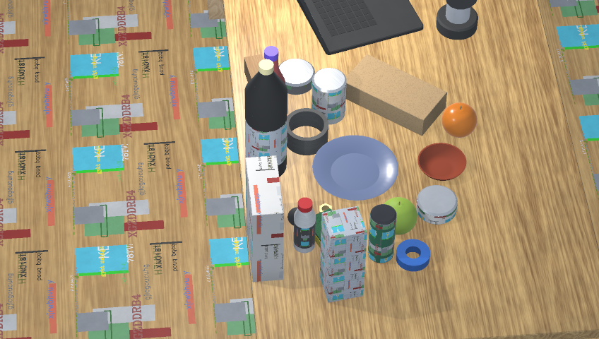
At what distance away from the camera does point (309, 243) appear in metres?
4.08

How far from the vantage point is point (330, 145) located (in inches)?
168.14

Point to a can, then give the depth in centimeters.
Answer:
(329, 94), 425.1 centimeters

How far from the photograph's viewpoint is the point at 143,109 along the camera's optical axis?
520.2 centimetres

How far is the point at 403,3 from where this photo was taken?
4562 millimetres

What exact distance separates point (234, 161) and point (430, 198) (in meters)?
1.04

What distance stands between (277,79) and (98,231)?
1.05 metres

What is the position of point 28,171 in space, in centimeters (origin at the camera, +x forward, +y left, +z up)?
(505.9, 68.9, -0.4)

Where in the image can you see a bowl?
[441,161]

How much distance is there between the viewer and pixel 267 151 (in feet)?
13.63

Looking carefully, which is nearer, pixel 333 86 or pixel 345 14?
pixel 333 86

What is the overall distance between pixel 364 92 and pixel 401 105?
0.288ft

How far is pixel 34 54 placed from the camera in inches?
209.69

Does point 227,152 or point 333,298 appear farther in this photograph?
point 227,152

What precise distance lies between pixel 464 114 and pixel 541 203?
0.843 feet

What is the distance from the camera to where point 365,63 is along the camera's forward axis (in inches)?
172.44

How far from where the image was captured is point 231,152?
511.0 cm

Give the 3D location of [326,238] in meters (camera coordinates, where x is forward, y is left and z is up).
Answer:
(3.902, -0.053, -0.135)
